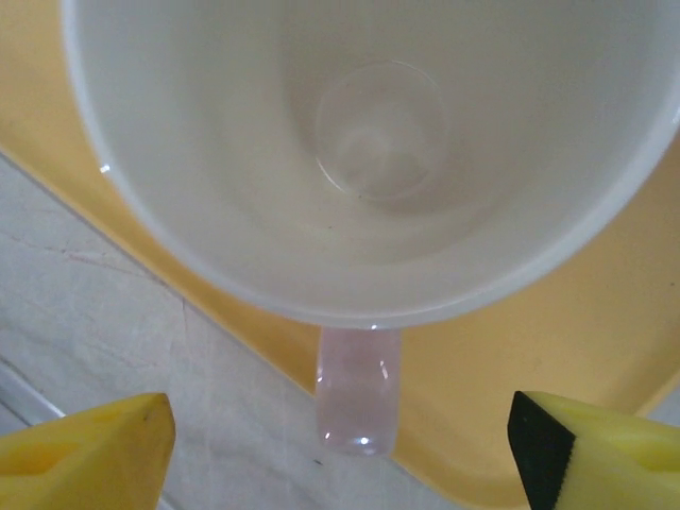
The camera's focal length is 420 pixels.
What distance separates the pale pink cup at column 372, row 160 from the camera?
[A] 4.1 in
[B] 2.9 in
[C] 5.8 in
C
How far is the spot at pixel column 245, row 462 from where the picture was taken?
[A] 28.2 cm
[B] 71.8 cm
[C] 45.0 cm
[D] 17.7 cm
D
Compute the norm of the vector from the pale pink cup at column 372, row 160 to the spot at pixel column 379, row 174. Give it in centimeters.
0.5 cm
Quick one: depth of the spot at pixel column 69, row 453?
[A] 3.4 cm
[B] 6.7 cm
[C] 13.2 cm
B
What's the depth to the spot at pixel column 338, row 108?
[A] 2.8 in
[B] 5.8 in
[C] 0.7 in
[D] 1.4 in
B
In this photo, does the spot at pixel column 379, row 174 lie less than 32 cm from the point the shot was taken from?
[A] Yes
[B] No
A
